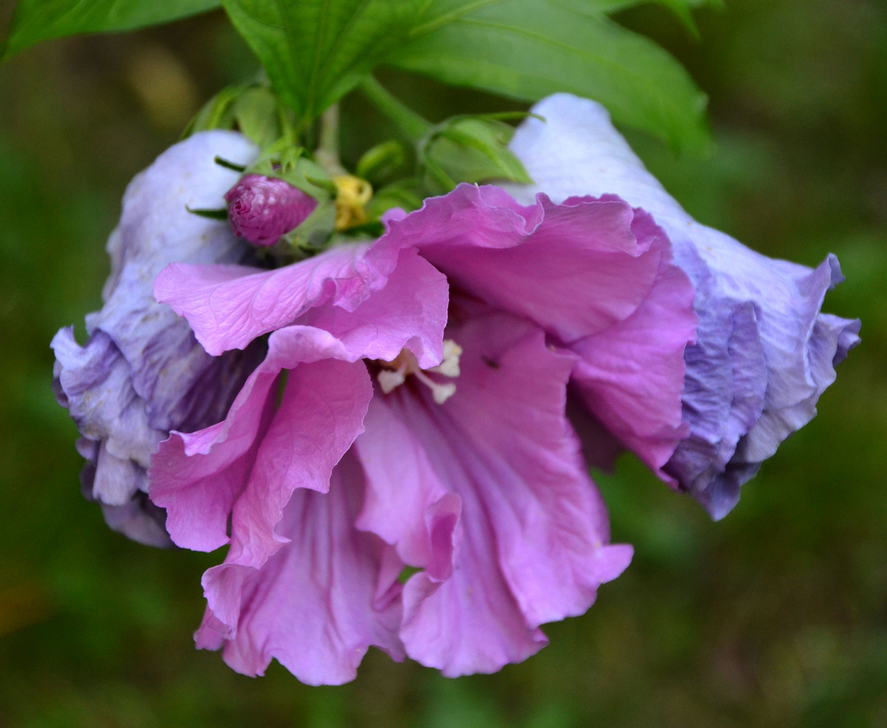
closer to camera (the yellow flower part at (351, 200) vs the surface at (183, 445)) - The surface at (183, 445)
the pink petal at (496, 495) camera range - 20 centimetres
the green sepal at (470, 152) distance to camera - 20 centimetres
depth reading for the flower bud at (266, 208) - 18 centimetres
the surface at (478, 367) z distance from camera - 20 centimetres
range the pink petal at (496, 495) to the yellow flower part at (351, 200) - 5 centimetres
